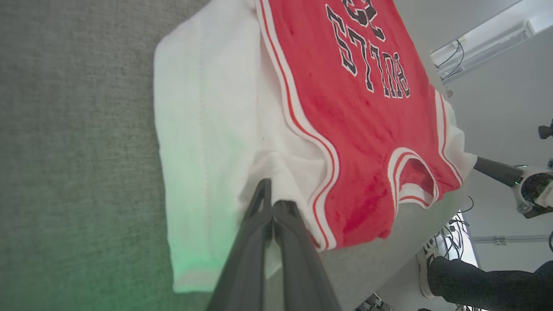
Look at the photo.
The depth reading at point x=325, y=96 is 0.16 meters.
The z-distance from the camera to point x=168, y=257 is 0.08 meters.
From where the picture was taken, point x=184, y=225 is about 0.09 meters away.
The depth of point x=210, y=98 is 0.10 meters.
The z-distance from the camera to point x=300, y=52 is 0.15 meters.
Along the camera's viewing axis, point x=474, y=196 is 1.07 meters out.
